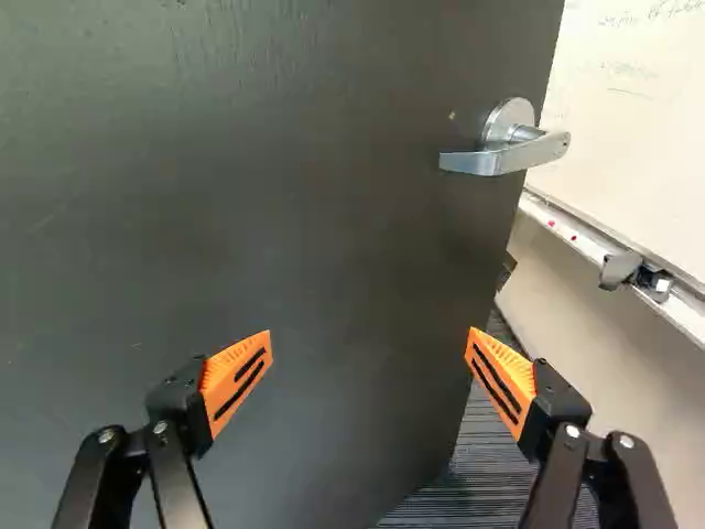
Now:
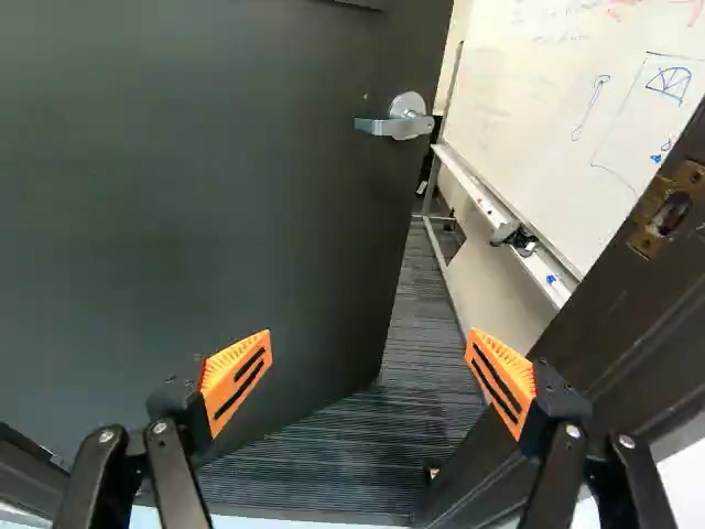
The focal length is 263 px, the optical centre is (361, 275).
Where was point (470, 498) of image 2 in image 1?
out of view
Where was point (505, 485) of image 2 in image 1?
out of view
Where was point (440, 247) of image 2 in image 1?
hidden
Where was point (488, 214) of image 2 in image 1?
[573, 241]
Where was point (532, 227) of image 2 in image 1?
[658, 258]
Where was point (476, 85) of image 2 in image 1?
hidden
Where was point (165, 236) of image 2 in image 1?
[143, 405]
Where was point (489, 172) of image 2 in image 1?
[555, 187]
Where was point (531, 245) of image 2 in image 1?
[663, 283]
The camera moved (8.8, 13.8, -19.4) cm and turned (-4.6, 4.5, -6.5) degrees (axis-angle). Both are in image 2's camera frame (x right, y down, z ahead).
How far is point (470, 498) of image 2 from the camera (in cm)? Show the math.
Match in image 1: out of view, so can't triangulate
Estimated depth ≈ 42.9 cm
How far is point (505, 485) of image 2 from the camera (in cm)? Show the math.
Match in image 1: out of view, so can't triangulate
Estimated depth ≈ 34.7 cm
